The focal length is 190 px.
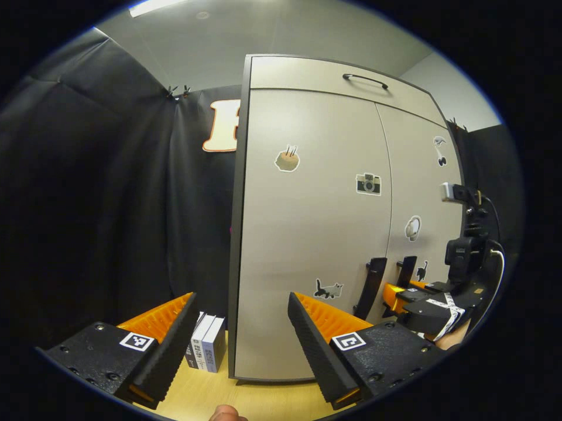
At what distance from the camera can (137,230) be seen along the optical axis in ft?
1.730

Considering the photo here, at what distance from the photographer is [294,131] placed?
29.2 centimetres

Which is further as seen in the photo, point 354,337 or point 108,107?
point 108,107

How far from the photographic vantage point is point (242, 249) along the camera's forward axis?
286mm

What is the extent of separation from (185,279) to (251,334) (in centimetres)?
57.1

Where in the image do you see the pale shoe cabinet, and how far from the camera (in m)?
(314,234), 0.289 m

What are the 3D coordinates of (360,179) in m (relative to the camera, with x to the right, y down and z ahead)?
(0.136, -0.059, 0.292)

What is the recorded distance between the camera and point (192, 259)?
713 mm

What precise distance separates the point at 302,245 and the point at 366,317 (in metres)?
0.196

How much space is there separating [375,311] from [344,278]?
128 mm

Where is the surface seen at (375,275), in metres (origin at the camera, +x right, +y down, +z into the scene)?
(0.154, 0.112, 0.252)

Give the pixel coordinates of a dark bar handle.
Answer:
(366, 78)

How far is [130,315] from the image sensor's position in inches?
16.64

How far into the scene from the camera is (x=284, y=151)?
29.1 cm

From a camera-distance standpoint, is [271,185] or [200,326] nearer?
[271,185]

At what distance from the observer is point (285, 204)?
289mm

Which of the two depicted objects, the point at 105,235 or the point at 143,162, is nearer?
the point at 105,235

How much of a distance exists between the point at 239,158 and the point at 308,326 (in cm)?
27.3

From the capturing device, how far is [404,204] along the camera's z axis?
11.47 inches

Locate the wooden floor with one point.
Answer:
(198, 398)
